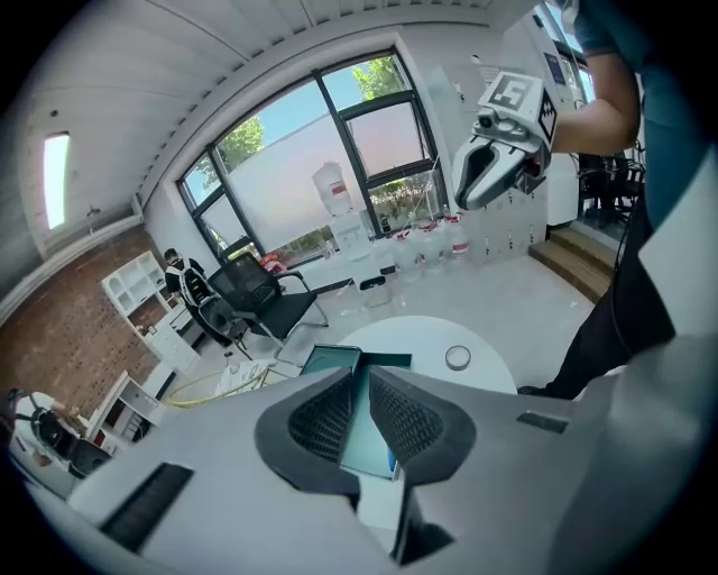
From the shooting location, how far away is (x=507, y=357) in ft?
2.862

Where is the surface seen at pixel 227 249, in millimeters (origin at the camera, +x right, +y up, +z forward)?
(-2428, 601, 2564)

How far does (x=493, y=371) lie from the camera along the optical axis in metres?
0.304

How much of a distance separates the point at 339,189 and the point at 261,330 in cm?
148.5

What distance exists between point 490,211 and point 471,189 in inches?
68.16

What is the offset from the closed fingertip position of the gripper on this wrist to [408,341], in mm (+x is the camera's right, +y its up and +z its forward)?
(127, -114, 348)

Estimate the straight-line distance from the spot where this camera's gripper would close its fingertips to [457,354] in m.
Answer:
0.356

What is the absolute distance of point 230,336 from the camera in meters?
1.494

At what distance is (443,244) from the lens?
1.775 meters

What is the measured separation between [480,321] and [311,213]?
7.857ft

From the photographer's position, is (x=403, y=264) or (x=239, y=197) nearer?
(x=403, y=264)

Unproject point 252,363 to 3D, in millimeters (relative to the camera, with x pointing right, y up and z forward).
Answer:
(-685, -507, 904)

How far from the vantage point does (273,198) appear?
7.063 ft

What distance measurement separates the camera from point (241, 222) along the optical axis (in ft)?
7.456

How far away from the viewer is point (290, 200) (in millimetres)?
2178

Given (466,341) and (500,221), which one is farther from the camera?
(500,221)

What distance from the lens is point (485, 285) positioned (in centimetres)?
145.4

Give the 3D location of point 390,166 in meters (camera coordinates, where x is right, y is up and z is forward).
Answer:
(0.386, 1.532, 1.957)

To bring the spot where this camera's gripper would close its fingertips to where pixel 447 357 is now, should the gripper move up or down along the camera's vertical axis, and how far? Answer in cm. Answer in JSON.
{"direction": "down", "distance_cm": 12.8}

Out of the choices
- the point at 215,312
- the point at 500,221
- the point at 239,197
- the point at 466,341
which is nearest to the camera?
the point at 466,341

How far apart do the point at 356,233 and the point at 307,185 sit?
111.9 cm

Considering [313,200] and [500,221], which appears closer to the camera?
[500,221]

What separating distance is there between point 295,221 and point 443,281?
2165 mm

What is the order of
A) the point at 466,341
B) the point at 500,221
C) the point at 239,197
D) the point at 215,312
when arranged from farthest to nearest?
the point at 239,197
the point at 215,312
the point at 500,221
the point at 466,341

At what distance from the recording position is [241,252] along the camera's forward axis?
8.600ft

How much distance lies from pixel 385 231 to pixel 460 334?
2.046m

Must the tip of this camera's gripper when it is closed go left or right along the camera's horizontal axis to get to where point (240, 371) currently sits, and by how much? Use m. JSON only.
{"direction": "left", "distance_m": 0.776}
